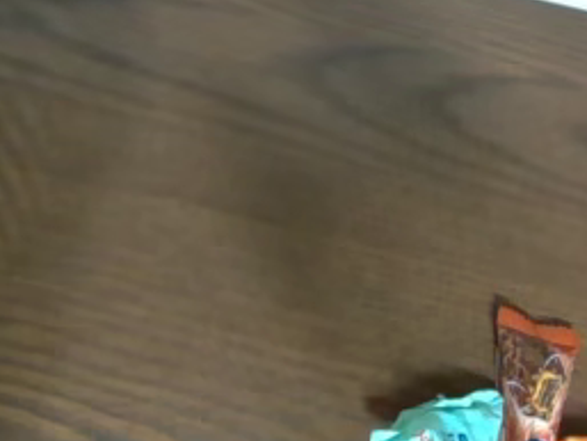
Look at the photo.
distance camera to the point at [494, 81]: 49.6 centimeters.
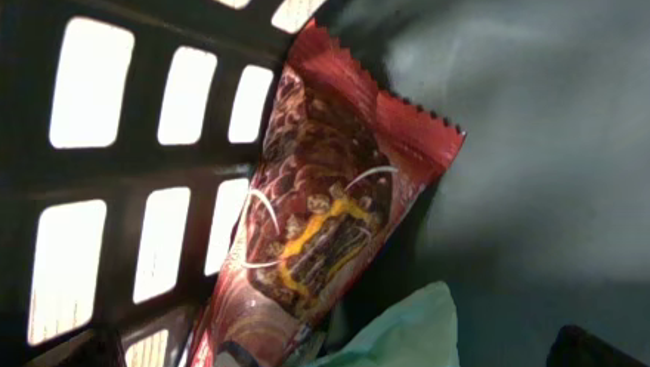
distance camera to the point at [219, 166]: 12.4 centimeters.
